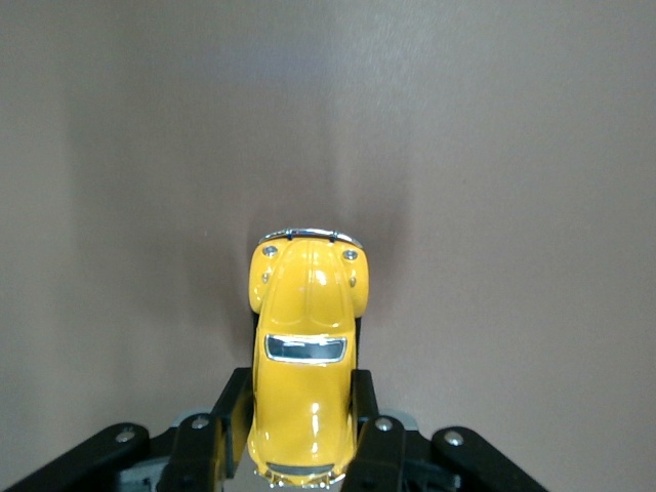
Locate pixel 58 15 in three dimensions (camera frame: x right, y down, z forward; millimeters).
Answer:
(-104, -89, 150)

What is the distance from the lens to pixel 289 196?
16.3 cm

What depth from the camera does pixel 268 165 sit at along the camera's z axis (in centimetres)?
16.1

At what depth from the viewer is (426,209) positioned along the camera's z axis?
16.7 cm

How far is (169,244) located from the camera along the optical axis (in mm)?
164

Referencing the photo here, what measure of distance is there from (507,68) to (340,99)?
69 millimetres

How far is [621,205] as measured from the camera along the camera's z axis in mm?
170

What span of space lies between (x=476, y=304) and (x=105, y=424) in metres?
0.17

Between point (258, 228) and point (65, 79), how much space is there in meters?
0.09

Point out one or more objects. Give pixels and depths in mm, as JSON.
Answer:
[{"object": "yellow beetle car", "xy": [306, 338], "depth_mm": 144}]

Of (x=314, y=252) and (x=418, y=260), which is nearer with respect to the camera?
(x=314, y=252)

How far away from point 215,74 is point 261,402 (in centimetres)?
12.7

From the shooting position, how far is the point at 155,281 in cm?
16.6

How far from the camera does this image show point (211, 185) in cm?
16.2

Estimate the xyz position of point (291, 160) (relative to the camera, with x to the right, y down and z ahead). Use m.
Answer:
(-0.016, -0.035, 0.162)

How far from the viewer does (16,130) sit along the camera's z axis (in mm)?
155

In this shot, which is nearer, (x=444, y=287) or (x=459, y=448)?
(x=459, y=448)
